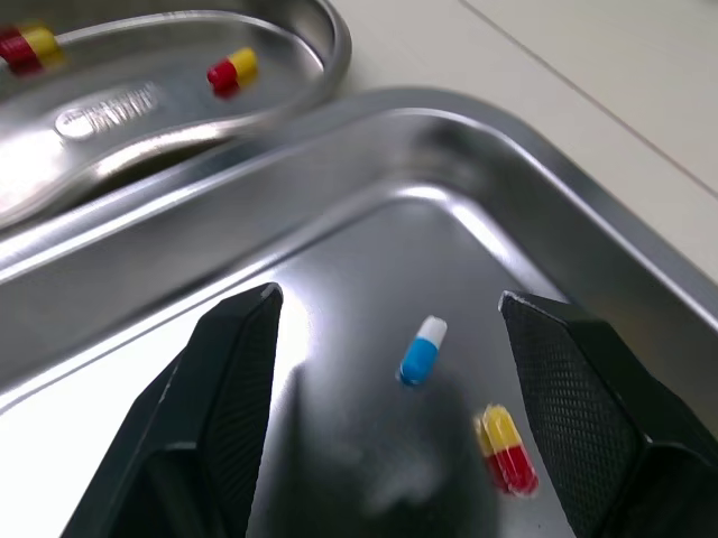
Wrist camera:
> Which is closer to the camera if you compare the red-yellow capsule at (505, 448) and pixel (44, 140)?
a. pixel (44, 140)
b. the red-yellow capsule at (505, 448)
b
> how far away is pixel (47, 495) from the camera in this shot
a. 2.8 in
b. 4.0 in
b
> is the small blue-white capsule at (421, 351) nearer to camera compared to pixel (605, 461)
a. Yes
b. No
b
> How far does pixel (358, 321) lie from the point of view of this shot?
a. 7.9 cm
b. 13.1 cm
b
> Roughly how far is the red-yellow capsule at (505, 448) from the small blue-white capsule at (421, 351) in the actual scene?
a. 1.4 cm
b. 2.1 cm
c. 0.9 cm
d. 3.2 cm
d
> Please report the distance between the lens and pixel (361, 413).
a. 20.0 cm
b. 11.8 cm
b
